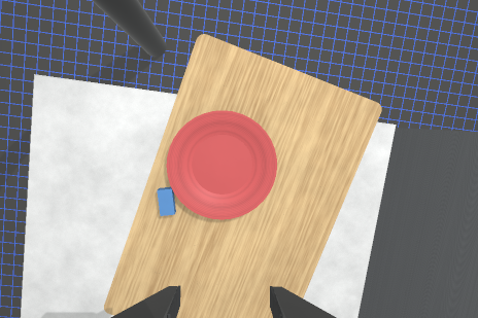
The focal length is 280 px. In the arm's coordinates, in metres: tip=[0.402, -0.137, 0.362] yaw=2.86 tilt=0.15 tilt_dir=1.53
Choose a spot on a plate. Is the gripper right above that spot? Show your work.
Plate: at (222, 165)
Spot straight below the gripper: (219, 176)
Gap right in the image ~ 0.003 m
Gap up in the image ~ 0.018 m
Image right, in the arm's axes = (cos(yaw), sin(yaw)) = (cos(2.86), sin(2.86)) = (-0.961, 0.278)
Image up, in the arm's axes = (-sin(yaw), cos(yaw)) = (-0.278, -0.961)
Move = gap right * image right + gap up * image up = 0.003 * (-0.961, 0.278) + 0.018 * (-0.278, -0.961) = (-0.008, -0.016) m
New position = tip + move = (0.402, -0.137) + (-0.008, -0.016) = (0.394, -0.153) m
Distance to move = sqrt((-0.008)**2 + (-0.016)**2) = 0.018 m
Lined up (within 0.02 m)? 0.018 < 0.02, so yes
